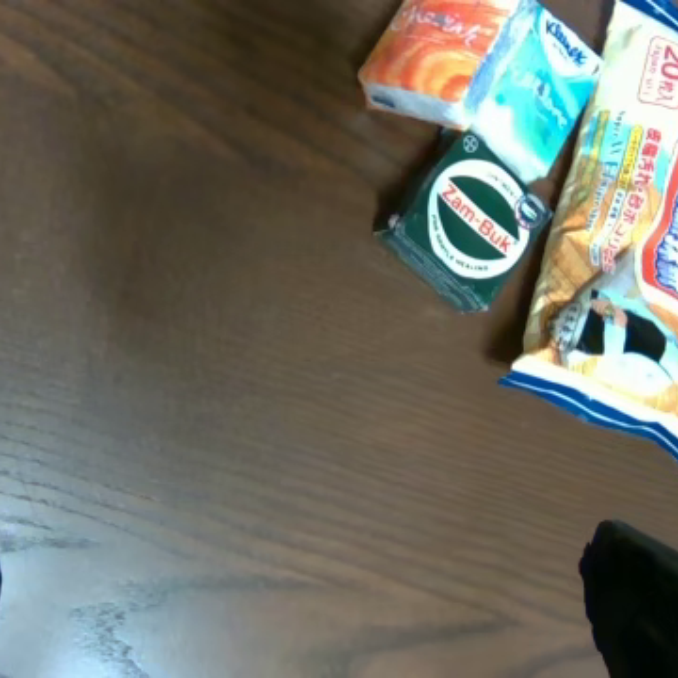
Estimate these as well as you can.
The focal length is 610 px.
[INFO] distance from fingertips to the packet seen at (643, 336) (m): 0.259
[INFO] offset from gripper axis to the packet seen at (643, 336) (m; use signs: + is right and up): (0.170, -0.052)
